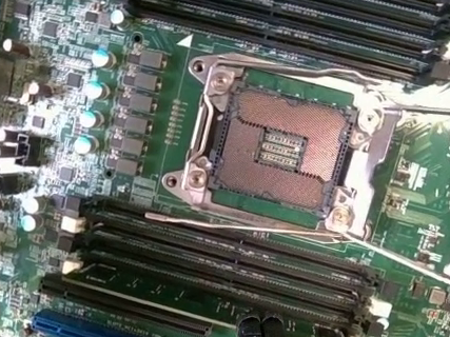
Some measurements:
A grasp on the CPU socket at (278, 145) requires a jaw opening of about 6.3 centimetres.
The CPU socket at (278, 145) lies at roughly 19.5 centimetres from the camera.
